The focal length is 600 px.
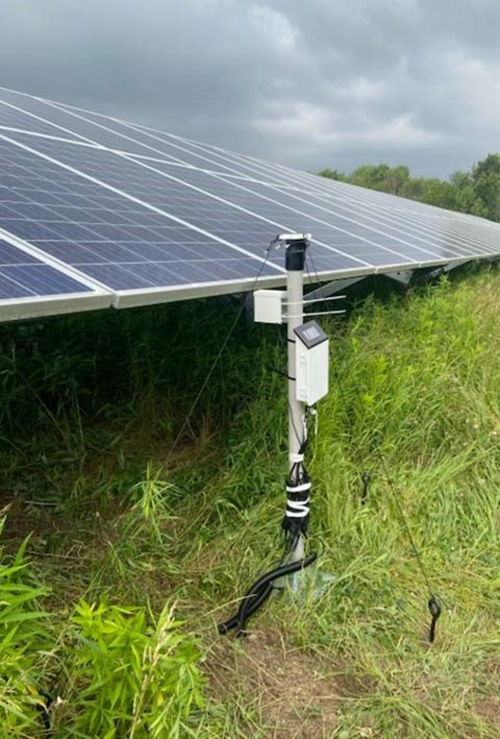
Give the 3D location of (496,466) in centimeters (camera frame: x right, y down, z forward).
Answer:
(187, 73, 456)

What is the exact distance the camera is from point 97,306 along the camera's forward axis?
2.52 metres

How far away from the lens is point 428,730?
2518mm

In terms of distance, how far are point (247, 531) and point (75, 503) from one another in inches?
47.2

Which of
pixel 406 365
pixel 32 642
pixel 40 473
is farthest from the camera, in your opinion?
pixel 406 365

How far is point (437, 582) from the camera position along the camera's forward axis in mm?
3426

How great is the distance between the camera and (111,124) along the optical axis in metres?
9.37

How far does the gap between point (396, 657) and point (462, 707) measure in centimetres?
36

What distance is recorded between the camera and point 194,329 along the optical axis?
5586mm

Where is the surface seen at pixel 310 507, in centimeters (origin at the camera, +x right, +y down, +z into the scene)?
(38, 85, 371)

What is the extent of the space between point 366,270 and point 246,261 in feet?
5.46

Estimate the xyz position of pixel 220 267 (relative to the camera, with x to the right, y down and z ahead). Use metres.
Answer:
(-0.17, -0.61, 3.57)

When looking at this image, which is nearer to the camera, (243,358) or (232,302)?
(243,358)

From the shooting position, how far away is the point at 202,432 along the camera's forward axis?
4.67 meters

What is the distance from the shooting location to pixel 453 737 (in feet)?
8.28

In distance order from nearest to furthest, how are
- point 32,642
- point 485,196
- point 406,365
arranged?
1. point 32,642
2. point 406,365
3. point 485,196

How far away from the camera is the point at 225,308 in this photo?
6023 mm

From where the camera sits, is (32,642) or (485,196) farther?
(485,196)

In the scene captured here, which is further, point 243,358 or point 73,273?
point 243,358

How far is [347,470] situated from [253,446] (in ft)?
2.20

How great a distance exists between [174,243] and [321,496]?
1.82 metres

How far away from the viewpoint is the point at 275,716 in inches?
101

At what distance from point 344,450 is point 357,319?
232cm
